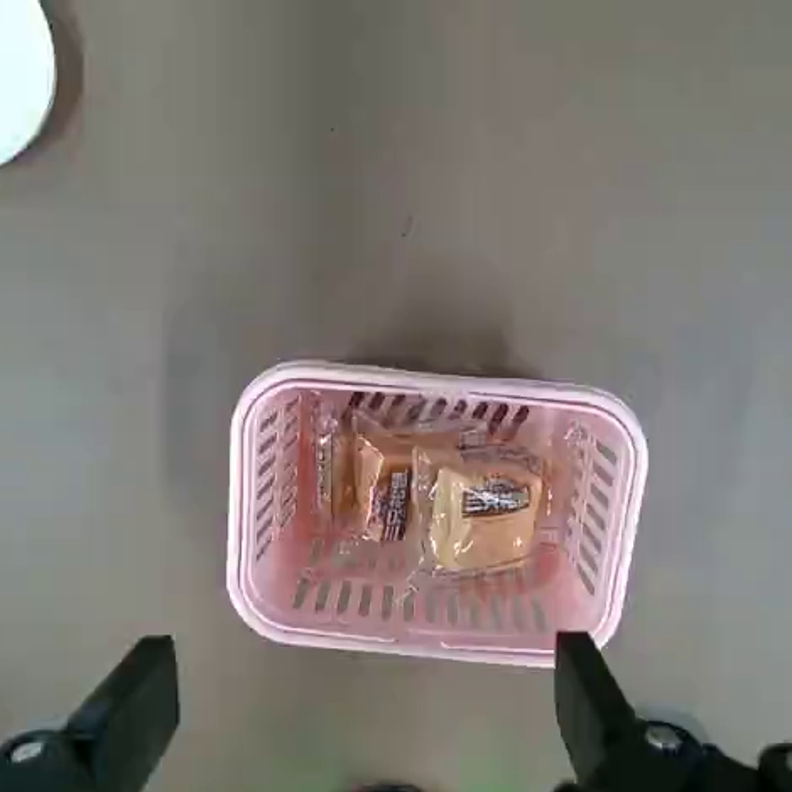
Input: Tell me the gap between the fingertips and the basket at (436,505). Round it.
Output: 32 centimetres
